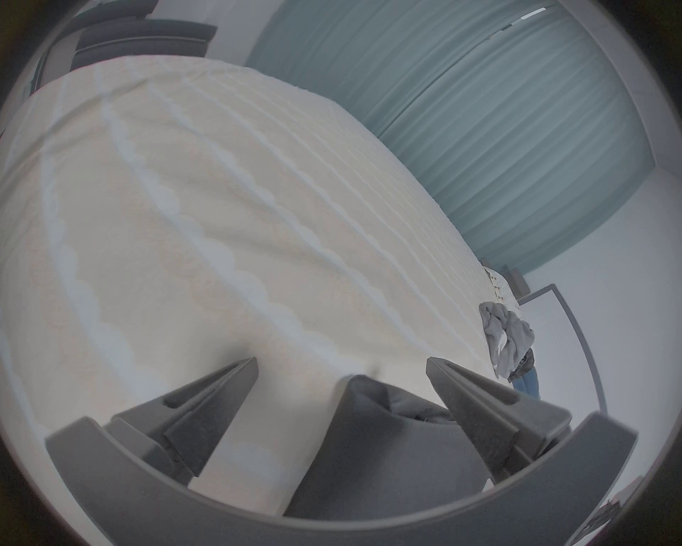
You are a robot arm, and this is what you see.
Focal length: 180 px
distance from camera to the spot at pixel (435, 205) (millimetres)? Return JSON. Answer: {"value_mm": 904}
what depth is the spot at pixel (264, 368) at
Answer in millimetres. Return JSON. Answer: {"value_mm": 91}
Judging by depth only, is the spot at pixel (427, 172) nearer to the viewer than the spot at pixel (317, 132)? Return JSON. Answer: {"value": false}
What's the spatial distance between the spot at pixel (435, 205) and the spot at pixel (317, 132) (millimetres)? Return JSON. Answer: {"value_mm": 816}
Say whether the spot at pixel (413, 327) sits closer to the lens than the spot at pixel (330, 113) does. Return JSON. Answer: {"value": true}
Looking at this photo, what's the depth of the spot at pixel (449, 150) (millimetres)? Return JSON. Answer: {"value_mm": 1024}
